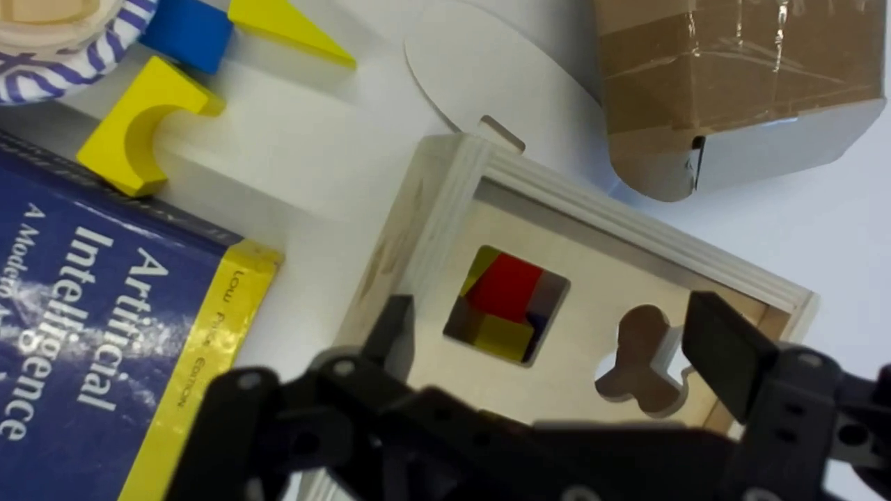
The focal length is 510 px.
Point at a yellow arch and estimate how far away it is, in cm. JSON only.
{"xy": [143, 124], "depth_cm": 24.5}
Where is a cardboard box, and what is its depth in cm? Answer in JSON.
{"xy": [738, 62], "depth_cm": 25.0}
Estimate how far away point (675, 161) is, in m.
0.255
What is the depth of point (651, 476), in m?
0.085
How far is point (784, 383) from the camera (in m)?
0.104
